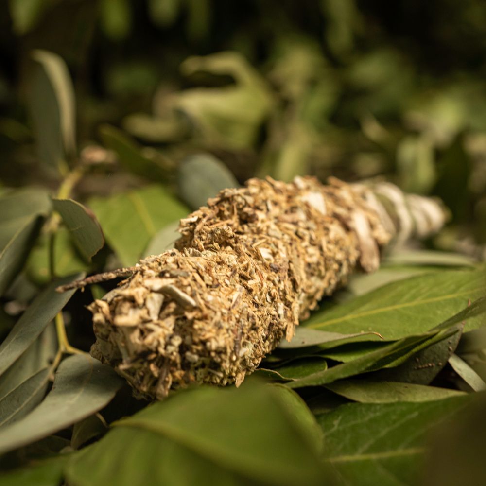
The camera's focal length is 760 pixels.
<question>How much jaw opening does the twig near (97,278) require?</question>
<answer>Close to 0.3cm.</answer>
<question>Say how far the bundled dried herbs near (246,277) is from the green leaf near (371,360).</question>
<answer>About 5.2cm apart.</answer>
